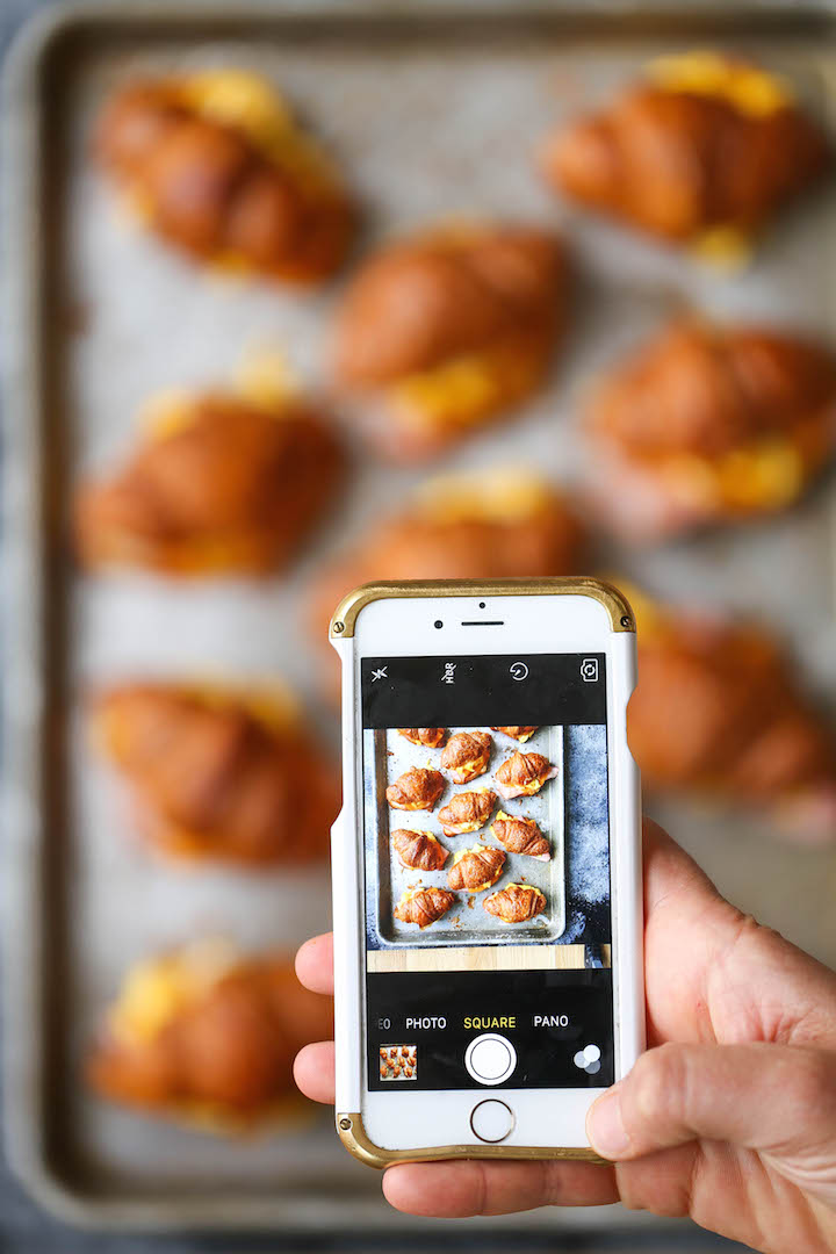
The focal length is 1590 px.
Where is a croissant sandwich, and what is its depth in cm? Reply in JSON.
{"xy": [214, 488], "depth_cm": 63.7}
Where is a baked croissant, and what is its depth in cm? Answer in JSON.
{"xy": [459, 539], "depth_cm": 63.0}
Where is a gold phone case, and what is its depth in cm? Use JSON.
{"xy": [344, 631], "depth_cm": 40.0}
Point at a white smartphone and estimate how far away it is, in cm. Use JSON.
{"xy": [487, 869], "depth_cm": 39.2}
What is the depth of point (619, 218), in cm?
67.9
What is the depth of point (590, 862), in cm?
39.5
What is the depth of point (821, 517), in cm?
67.5
